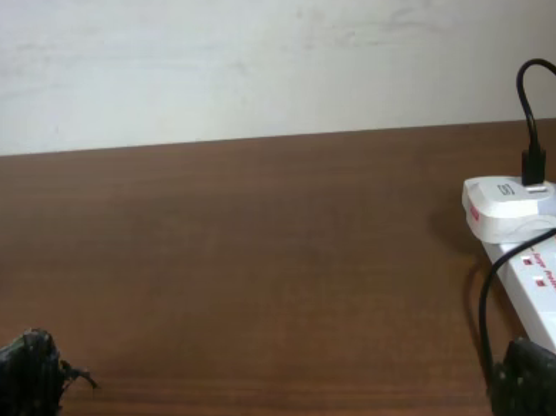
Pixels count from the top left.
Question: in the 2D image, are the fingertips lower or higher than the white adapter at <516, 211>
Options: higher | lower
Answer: lower

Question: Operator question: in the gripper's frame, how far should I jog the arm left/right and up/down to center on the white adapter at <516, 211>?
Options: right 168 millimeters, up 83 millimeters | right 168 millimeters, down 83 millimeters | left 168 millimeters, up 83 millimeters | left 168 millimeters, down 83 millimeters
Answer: right 168 millimeters, down 83 millimeters

